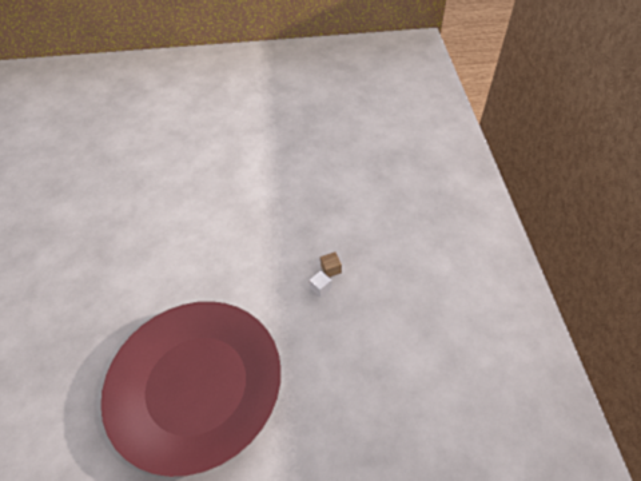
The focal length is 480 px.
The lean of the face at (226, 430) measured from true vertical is 71 deg.
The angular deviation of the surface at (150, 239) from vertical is 90 deg.
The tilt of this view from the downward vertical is 36 deg.
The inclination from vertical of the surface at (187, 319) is 69 deg.
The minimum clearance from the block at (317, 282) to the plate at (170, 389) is 9.4 centimeters.
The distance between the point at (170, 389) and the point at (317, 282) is 24.6 centimeters.
